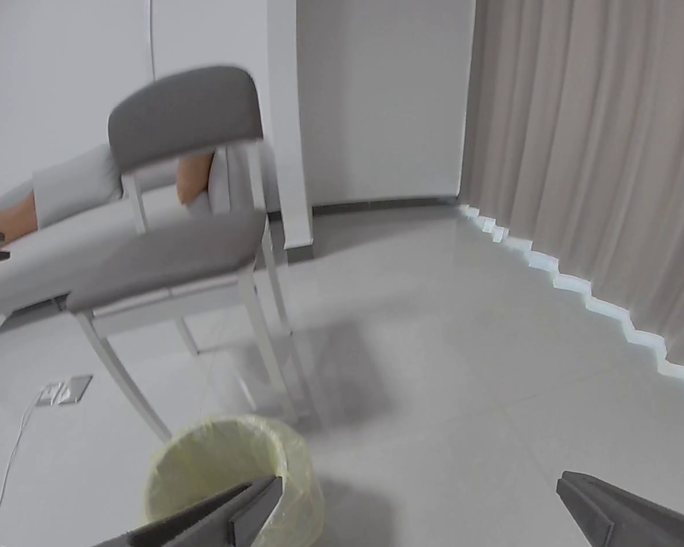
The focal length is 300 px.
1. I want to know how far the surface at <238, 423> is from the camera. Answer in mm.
About 451 millimetres.
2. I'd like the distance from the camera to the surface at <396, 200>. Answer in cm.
Close to 220.7 centimetres.
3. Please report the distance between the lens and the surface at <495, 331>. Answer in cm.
The depth is 91.2 centimetres.
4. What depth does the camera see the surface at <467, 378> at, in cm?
I'd estimate 74.9 centimetres.
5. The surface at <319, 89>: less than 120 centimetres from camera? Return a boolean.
False
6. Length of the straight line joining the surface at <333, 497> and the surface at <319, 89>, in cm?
~207.6 centimetres
